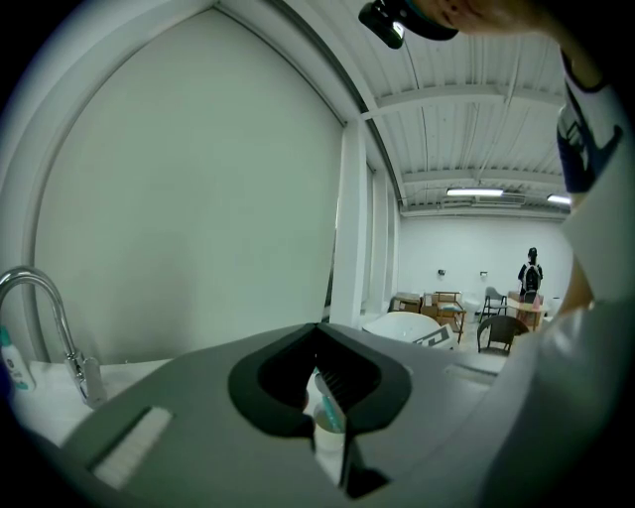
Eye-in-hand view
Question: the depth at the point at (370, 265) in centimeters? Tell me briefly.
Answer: 206 cm from the camera.

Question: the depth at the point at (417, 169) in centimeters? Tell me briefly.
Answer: 229 cm from the camera.

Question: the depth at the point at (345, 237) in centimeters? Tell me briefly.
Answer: 124 cm from the camera.

